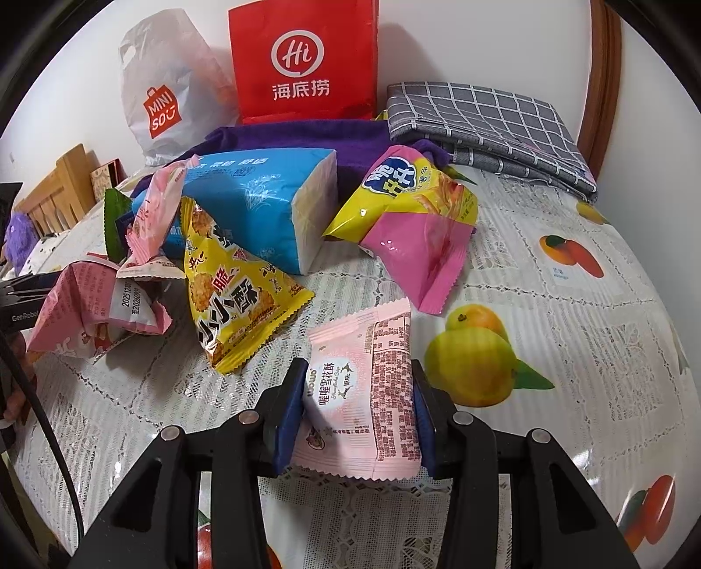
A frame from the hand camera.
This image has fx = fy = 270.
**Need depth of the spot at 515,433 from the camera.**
Depth: 0.101 m.

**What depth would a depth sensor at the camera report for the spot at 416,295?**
Close to 0.143 m.

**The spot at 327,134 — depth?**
Roughly 0.354 m from the viewpoint.

